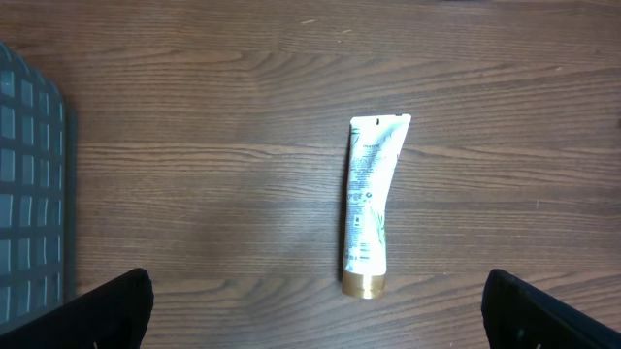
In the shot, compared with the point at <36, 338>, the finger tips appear higher.
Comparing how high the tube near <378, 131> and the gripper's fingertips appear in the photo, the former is higher.
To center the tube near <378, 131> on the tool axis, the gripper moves 7.9 centimeters right and 4.5 centimeters down.
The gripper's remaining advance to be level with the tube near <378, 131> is 28.8 centimeters.
